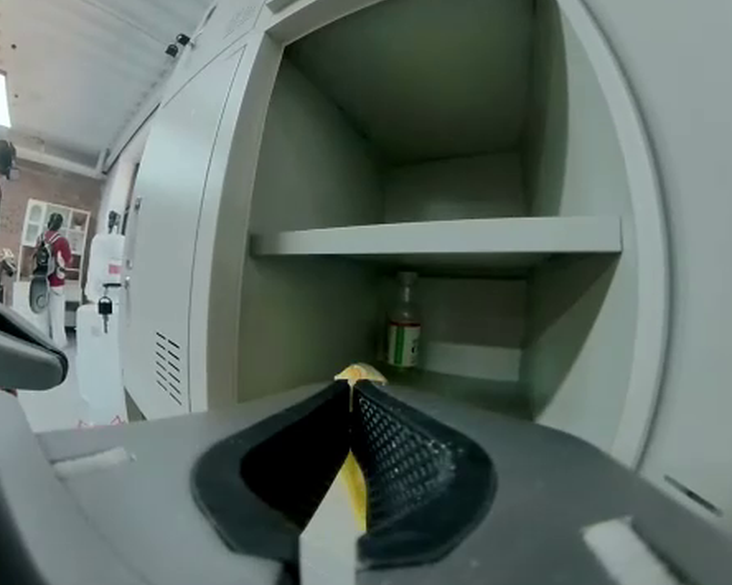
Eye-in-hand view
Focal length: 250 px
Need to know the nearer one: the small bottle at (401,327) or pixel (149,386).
pixel (149,386)
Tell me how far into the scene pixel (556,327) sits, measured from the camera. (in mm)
~230 millimeters
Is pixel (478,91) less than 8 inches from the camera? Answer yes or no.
no
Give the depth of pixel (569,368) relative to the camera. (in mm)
~179 millimeters
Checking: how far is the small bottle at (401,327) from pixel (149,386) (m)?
~0.40 meters
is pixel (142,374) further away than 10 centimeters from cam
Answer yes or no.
yes
